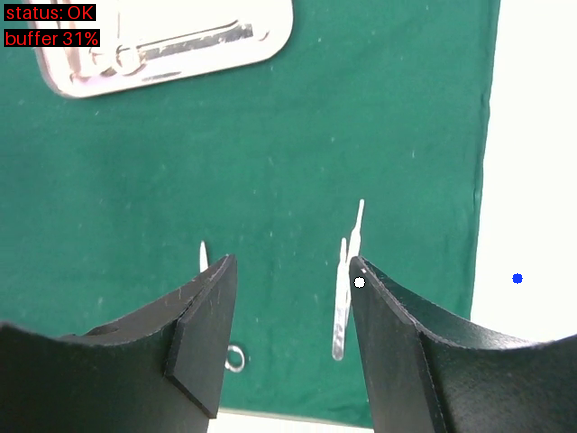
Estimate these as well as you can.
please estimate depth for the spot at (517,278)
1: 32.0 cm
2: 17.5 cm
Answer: 1
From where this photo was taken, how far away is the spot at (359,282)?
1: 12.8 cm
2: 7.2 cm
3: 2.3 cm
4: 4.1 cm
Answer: 1
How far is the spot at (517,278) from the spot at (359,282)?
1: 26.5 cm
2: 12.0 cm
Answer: 1
